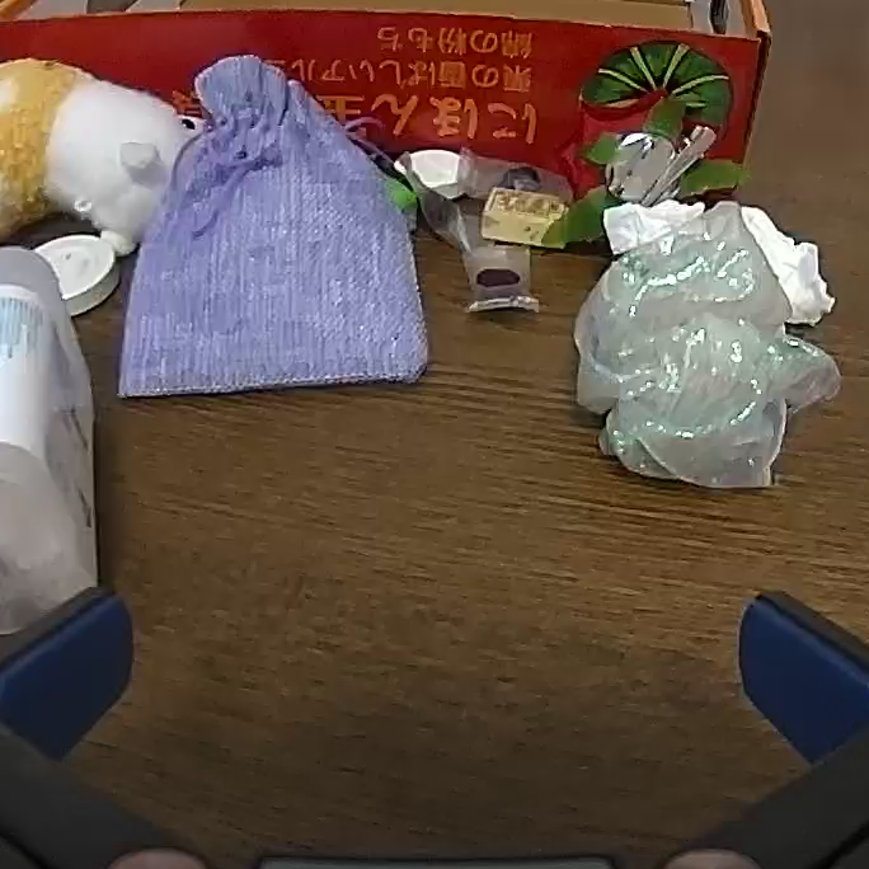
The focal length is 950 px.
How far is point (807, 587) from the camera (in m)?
0.232
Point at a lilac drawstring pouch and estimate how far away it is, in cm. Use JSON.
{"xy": [273, 273], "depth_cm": 29.3}
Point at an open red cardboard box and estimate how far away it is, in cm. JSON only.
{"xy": [413, 70], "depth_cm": 35.4}
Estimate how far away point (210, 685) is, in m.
0.215
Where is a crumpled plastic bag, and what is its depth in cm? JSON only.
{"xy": [699, 370], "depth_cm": 23.3}
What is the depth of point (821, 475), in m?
0.260
